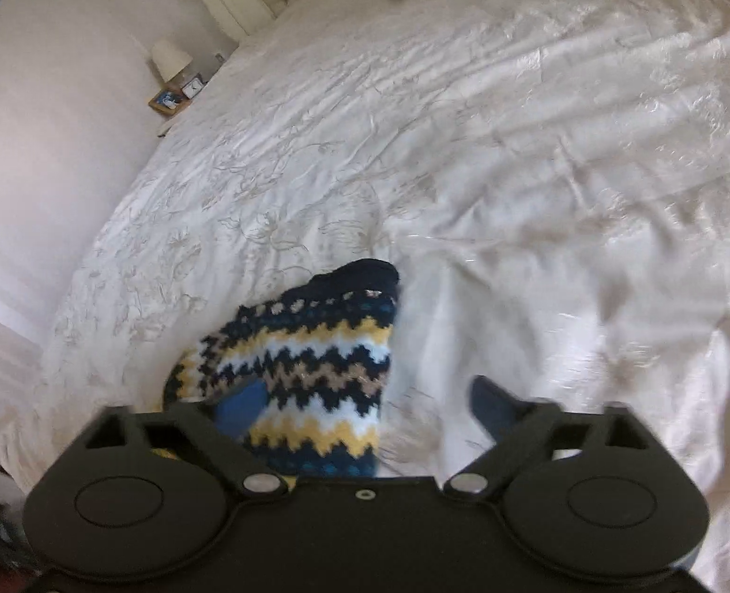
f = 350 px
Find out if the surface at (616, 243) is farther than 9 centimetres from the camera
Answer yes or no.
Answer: Yes.
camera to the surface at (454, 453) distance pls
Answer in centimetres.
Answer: I'd say 20.1 centimetres.
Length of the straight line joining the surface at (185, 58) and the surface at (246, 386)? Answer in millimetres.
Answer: 2007 millimetres
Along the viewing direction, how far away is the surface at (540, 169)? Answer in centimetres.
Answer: Around 27.2 centimetres.
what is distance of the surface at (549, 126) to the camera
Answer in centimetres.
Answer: 29.0 centimetres or so.
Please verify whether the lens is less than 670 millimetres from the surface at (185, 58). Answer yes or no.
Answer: No.
